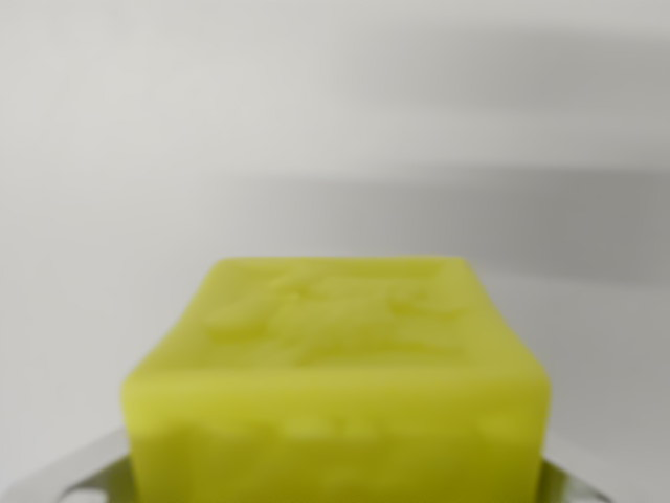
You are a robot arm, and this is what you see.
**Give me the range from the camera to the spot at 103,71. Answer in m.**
0.263 metres

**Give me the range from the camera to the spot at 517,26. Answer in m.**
0.257 metres

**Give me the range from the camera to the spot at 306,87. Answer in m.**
0.265 metres

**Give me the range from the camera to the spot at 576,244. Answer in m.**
0.287 metres

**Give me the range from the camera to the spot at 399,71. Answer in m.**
0.263 metres

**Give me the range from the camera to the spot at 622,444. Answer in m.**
0.321 metres

